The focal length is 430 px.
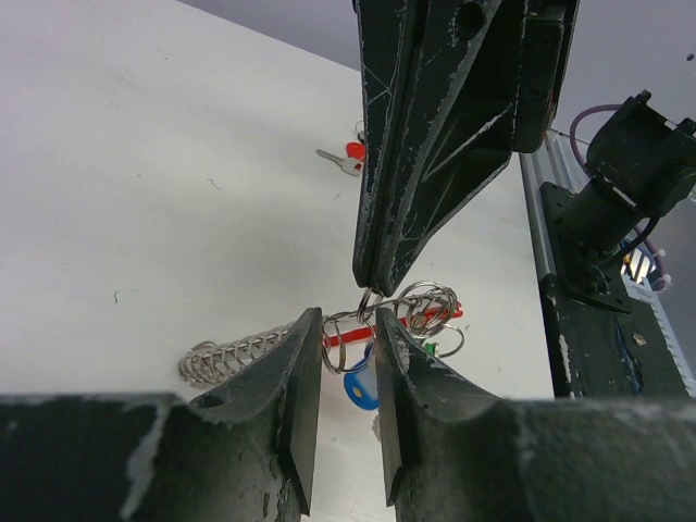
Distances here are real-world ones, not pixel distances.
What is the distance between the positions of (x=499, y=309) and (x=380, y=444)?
16.8 centimetres

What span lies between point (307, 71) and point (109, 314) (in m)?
0.448

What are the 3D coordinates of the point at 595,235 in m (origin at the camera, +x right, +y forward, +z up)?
(0.244, 0.427, 0.025)

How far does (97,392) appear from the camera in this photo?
22.2cm

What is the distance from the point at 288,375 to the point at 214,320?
20.0 centimetres

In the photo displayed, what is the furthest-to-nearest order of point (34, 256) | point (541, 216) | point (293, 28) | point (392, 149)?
point (293, 28)
point (541, 216)
point (34, 256)
point (392, 149)

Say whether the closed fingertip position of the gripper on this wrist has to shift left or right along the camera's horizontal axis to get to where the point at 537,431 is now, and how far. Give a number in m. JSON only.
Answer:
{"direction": "right", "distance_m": 0.016}

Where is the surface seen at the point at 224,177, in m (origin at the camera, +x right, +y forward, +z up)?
(-0.114, 0.372, 0.072)

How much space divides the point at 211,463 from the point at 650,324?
0.461m

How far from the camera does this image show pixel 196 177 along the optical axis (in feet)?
1.184

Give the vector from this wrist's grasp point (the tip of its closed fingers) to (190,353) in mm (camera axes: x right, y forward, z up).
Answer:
(-94, 100, -36)

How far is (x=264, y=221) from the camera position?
1.142 feet

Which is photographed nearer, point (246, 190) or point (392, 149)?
point (392, 149)

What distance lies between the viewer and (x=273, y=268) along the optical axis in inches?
12.43

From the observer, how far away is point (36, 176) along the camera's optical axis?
0.310 m

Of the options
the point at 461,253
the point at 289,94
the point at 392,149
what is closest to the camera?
the point at 392,149

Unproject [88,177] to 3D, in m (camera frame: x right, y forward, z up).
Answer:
(-0.206, 0.324, 0.064)

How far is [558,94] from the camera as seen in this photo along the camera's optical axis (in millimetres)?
149

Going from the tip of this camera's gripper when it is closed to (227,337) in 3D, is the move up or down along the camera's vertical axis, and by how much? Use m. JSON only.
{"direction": "down", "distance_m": 0.029}

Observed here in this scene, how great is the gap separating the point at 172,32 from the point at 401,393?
618 mm

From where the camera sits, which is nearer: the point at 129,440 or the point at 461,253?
the point at 129,440

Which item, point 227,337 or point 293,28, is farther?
point 293,28

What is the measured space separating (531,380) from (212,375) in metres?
0.225

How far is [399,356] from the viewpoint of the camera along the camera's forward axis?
0.098 metres

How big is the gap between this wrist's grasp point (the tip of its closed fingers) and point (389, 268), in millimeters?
28

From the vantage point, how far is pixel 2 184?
0.297 metres

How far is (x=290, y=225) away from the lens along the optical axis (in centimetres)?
35.3
